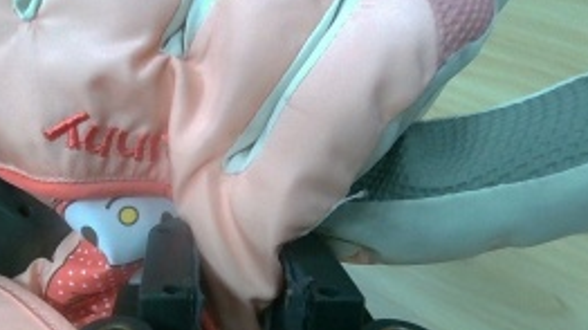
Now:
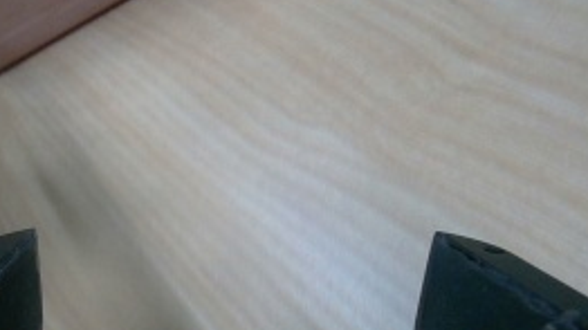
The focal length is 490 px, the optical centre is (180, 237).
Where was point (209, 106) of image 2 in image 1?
hidden
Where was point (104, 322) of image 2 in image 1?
out of view
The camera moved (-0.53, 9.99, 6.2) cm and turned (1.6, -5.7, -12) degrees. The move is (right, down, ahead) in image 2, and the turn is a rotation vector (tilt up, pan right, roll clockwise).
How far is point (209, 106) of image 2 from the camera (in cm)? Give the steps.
In image 1: hidden, so can't triangulate
Depth ≈ 19.7 cm
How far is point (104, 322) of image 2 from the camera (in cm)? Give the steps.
In image 1: out of view, so can't triangulate
Depth ≈ 15.0 cm
